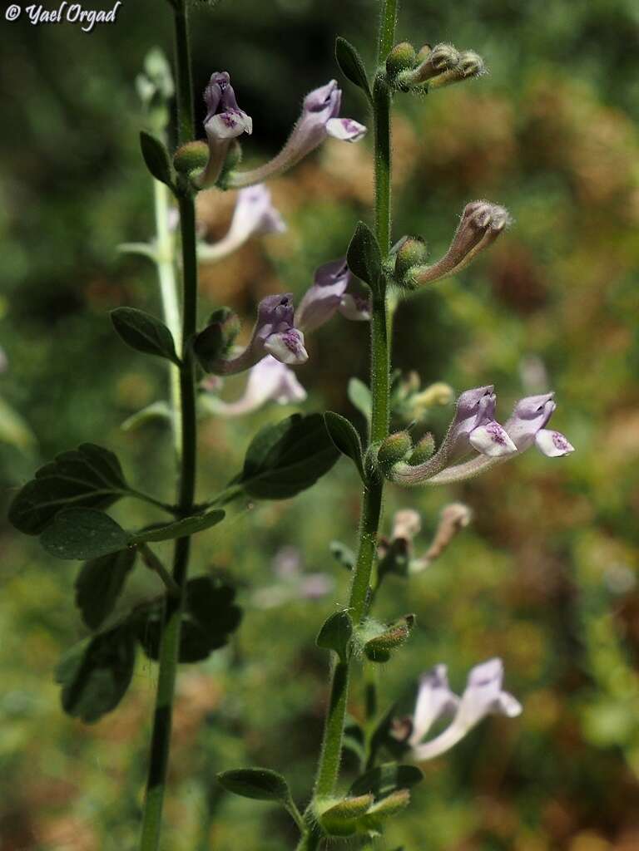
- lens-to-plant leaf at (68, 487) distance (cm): 20
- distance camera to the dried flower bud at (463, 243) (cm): 19
